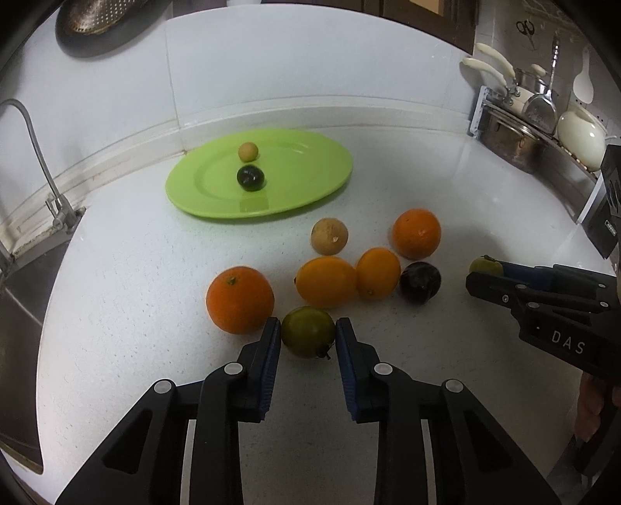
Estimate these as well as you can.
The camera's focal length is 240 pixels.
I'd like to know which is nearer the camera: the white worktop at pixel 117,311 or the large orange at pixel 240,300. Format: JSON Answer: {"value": "large orange"}
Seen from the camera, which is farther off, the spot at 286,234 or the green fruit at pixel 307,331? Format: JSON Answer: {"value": "spot at 286,234"}
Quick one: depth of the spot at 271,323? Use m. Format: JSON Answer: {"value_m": 0.111}
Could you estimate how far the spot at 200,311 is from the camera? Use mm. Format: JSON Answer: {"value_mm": 151}
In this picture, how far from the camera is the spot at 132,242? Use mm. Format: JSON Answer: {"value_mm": 195}
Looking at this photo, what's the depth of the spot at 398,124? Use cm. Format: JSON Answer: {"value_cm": 43.0}
